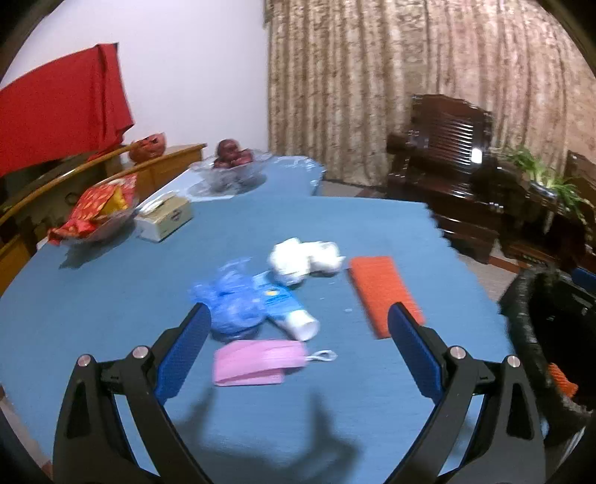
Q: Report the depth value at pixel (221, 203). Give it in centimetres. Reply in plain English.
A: The depth is 56.3 cm.
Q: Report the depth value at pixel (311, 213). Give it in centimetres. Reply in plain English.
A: The depth is 49.5 cm.
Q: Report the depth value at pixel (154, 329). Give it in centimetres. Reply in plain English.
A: The depth is 24.2 cm.
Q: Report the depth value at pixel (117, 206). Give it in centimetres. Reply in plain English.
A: The depth is 44.3 cm.
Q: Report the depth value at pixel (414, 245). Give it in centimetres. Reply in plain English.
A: The depth is 38.9 cm.
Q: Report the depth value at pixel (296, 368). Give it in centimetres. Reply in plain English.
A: The depth is 20.9 cm.
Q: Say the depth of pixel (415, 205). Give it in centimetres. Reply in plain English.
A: The camera is 50.9 cm from pixel (415, 205).
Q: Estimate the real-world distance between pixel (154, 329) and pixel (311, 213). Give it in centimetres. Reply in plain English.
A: 37.8 cm or so.
